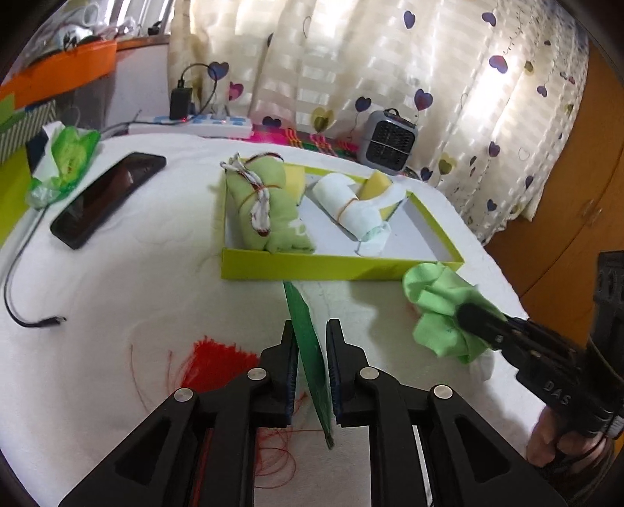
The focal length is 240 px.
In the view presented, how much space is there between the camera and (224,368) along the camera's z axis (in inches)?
5.33

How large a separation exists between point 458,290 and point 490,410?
0.522ft

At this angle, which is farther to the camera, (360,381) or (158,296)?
(158,296)

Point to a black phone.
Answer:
(107, 198)

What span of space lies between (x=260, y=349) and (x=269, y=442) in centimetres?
6.4

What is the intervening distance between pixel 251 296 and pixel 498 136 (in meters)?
1.014

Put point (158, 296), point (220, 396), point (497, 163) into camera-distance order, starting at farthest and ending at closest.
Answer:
1. point (497, 163)
2. point (158, 296)
3. point (220, 396)

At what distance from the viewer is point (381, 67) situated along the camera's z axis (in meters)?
0.398

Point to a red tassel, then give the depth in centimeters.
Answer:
(215,362), 13.6 centimeters

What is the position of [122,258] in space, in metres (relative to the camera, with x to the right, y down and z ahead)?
(-0.162, -0.006, 0.160)

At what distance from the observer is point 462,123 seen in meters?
0.527

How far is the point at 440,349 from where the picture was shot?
0.144 m

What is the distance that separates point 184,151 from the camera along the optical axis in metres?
0.296

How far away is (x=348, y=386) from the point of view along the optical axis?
0.072 m

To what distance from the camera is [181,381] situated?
0.398 ft

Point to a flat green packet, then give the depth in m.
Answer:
(308, 351), 0.090 m

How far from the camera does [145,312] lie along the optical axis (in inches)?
5.56

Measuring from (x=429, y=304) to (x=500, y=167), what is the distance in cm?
92.1

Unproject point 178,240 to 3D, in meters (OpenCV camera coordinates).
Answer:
(-0.119, -0.022, 0.192)

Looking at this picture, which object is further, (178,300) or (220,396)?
(178,300)
